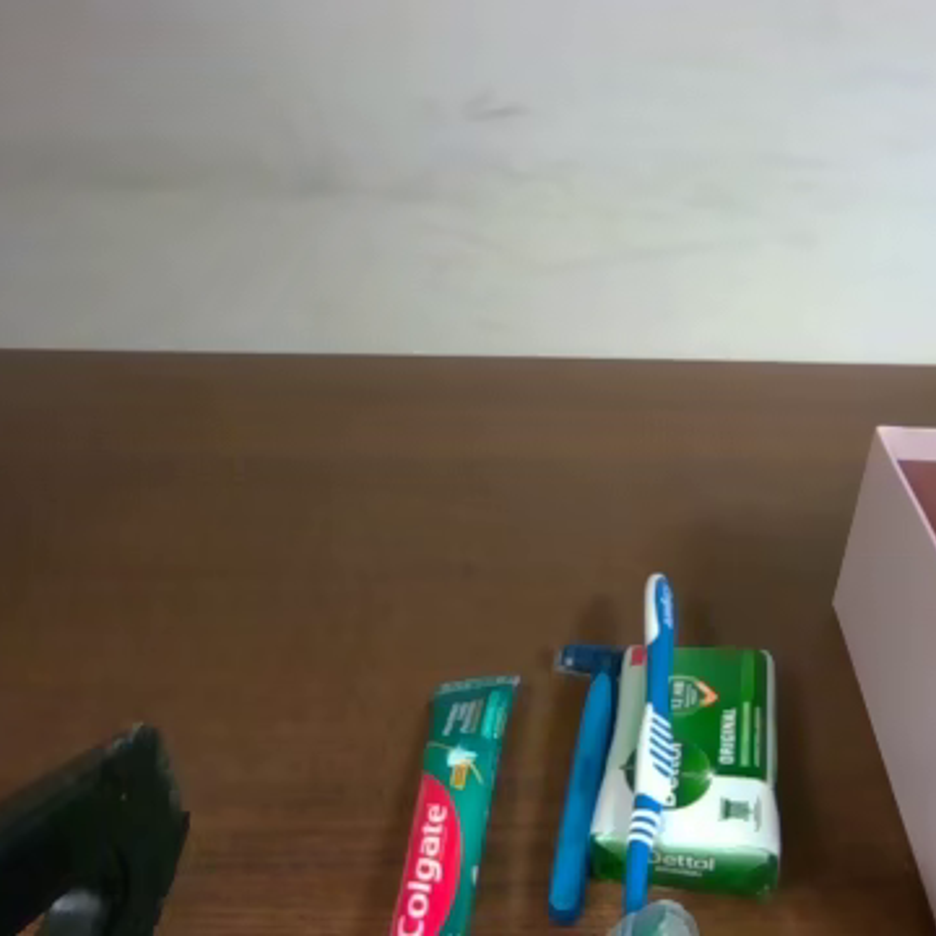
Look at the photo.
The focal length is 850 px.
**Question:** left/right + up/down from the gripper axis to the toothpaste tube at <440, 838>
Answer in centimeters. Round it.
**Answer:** 4 cm left; 14 cm down.

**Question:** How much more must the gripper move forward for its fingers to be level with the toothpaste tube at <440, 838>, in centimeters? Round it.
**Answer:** 11 cm.

